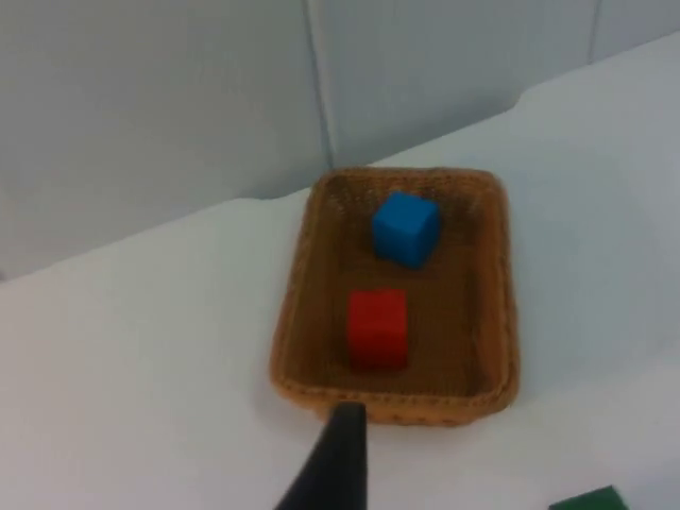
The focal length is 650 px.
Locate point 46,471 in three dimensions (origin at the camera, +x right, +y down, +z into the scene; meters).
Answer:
(-0.248, 0.170, 0.547)

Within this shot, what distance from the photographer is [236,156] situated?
2.428ft

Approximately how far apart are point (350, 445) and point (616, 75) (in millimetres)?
913

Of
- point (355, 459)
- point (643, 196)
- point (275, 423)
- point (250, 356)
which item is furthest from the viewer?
point (643, 196)

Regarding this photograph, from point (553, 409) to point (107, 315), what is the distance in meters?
0.434

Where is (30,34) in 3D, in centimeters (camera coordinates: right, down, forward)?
(-27.1, -20.0, 56.7)

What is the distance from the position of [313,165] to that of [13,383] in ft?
1.320

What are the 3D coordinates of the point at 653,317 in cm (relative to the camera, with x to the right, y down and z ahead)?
(28.2, 4.6, 59.9)

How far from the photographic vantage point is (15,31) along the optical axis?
560mm

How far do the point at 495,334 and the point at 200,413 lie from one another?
0.263 m

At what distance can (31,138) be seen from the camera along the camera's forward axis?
62.4 centimetres

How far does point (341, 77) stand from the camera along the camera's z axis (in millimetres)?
738

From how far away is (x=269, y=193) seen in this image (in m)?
0.794

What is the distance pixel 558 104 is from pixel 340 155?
0.294 metres

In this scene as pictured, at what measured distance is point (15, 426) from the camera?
0.580m

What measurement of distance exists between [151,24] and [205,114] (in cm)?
10.8

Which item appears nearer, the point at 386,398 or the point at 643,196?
the point at 386,398

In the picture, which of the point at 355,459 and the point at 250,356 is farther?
the point at 250,356

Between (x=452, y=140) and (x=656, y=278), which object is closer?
(x=656, y=278)

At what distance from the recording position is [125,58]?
0.617 meters

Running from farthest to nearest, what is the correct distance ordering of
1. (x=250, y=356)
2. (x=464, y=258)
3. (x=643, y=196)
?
1. (x=643, y=196)
2. (x=464, y=258)
3. (x=250, y=356)

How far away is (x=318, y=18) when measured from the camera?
68.0cm

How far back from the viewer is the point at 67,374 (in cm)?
61.5
